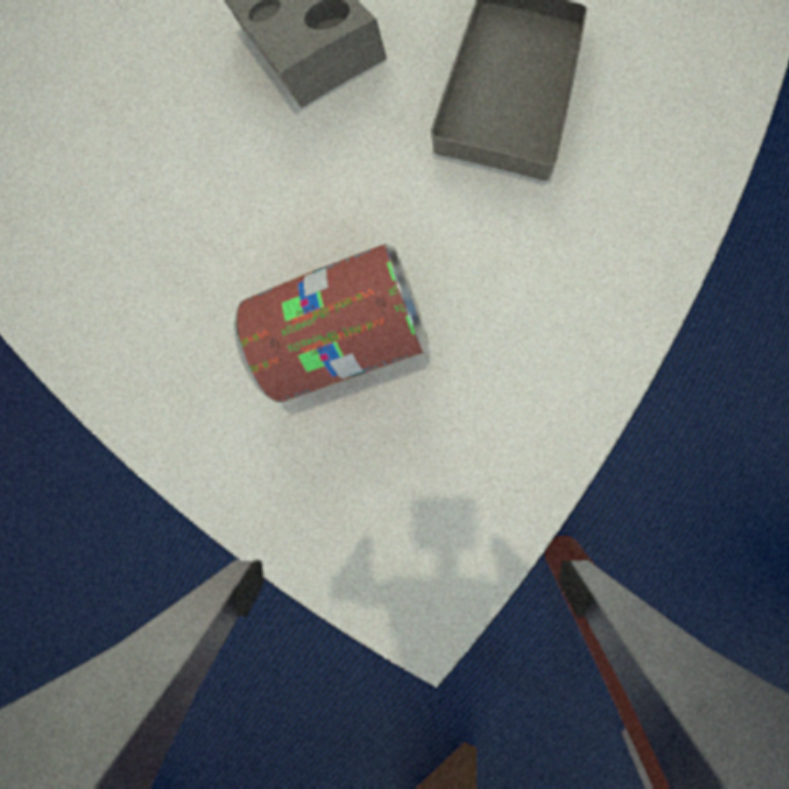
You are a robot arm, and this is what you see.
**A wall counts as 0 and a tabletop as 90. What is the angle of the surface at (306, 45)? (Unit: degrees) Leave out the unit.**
89

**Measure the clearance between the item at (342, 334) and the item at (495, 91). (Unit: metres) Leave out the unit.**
0.092

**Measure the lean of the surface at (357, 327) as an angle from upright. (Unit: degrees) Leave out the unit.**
65

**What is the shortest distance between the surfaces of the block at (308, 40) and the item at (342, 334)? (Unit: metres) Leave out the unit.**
0.162

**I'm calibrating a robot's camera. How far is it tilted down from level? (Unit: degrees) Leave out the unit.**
82

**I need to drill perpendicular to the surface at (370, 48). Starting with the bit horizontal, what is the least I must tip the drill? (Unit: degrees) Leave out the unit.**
0

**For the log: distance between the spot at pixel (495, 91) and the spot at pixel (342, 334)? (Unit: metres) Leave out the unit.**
0.242

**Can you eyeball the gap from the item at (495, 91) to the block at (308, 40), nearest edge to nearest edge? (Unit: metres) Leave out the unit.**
0.062

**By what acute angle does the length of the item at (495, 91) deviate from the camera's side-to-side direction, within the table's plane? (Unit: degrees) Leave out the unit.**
74

